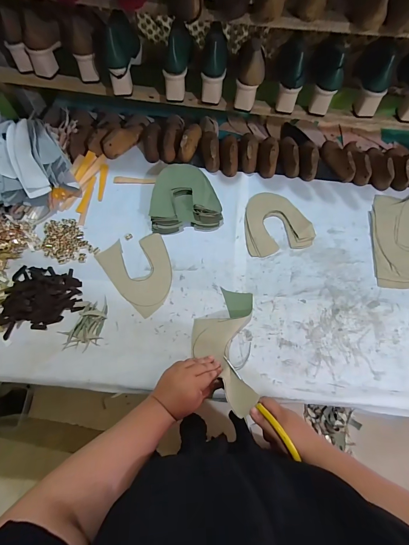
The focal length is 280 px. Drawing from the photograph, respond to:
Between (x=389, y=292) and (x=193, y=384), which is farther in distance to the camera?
(x=389, y=292)

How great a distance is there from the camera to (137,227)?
0.697 meters

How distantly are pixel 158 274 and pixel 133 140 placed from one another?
0.423 m

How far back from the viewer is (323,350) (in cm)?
58.5

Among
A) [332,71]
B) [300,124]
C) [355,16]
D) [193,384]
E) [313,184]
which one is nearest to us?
[193,384]

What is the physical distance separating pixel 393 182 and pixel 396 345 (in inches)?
17.03

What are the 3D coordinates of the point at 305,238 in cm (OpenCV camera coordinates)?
(24.9, -8.3, 68.7)

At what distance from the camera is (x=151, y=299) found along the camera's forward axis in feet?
2.047

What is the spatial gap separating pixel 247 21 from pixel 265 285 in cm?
53.9

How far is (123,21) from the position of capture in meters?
0.626

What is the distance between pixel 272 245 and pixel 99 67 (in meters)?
0.627

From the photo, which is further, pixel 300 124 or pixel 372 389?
pixel 300 124

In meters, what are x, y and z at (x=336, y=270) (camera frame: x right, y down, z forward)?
(0.314, -0.006, 0.661)

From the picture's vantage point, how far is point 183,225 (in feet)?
2.290

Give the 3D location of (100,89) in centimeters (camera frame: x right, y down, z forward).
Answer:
(-28.5, -50.0, 76.2)

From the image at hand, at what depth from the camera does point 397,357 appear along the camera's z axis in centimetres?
58.2

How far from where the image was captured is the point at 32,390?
127.3 centimetres

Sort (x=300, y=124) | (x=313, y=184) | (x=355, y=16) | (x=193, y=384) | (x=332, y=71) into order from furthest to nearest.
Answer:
(x=300, y=124) > (x=313, y=184) > (x=332, y=71) > (x=355, y=16) > (x=193, y=384)

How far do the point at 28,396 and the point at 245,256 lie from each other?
3.874 feet

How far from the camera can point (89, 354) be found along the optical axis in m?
0.572

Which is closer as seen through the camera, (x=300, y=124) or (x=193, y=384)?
(x=193, y=384)

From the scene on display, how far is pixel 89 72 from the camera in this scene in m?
0.718

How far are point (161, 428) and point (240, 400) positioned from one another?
0.482ft
